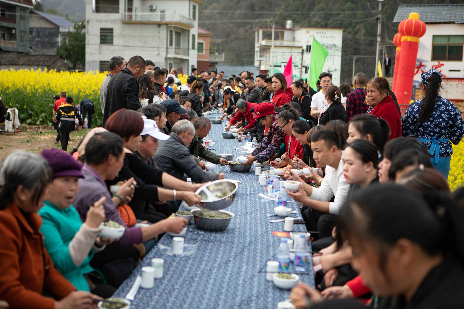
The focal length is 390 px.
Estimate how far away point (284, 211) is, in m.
3.301
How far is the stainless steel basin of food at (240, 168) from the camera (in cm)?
521.5
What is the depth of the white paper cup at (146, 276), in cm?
196.9
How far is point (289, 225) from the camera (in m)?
2.951
